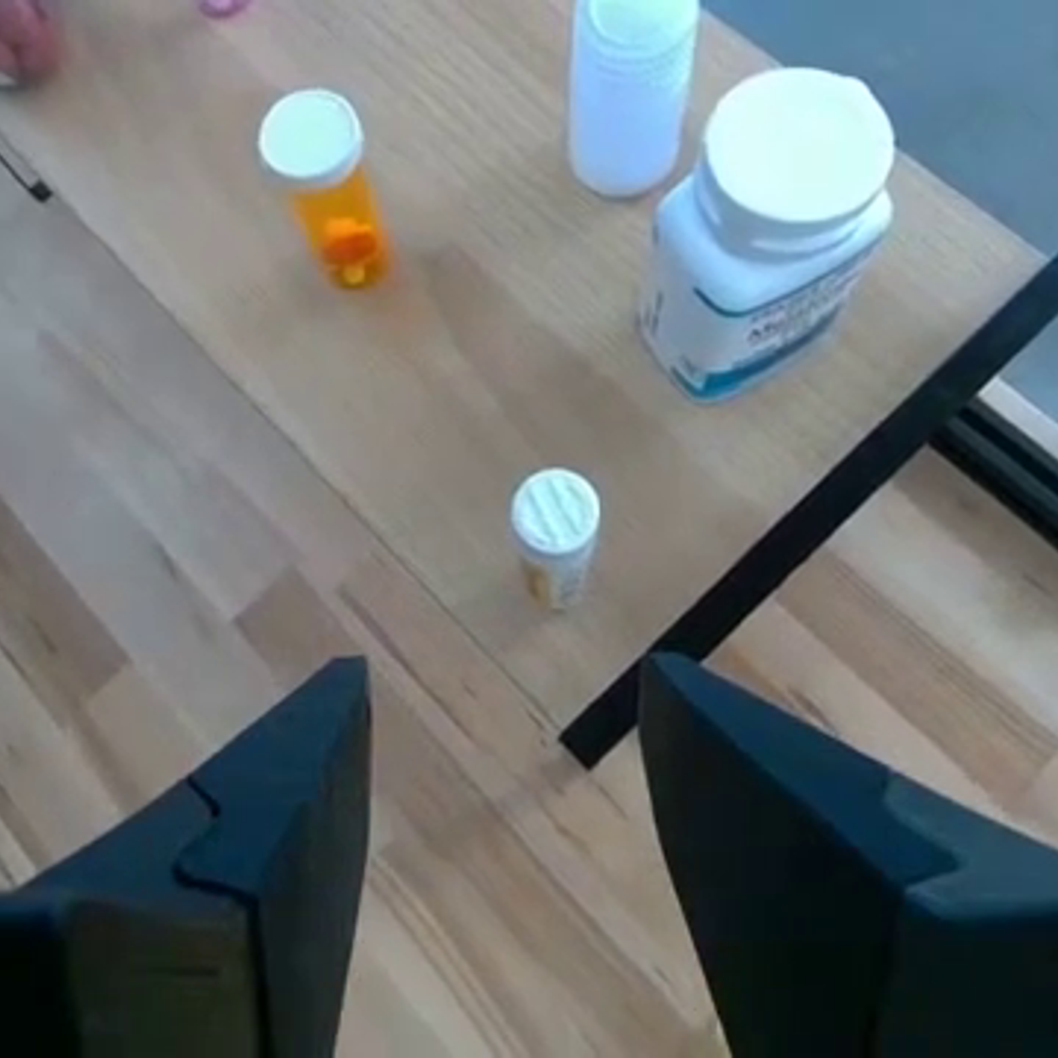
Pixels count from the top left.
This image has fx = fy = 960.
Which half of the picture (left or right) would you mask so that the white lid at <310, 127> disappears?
Left.
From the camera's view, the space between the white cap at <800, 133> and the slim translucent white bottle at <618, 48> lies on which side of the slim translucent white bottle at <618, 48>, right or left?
Right.
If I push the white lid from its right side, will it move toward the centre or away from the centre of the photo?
Away from the centre.
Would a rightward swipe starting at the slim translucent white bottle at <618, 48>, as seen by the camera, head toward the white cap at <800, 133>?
Yes.
